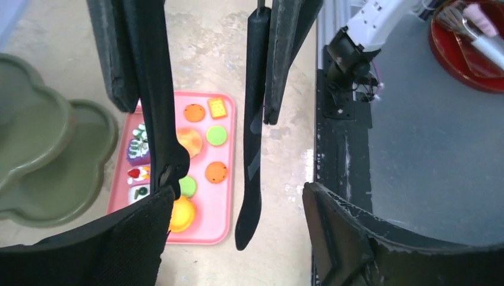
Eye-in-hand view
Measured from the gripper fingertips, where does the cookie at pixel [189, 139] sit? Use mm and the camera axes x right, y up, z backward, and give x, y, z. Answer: (-117, 36, -337)
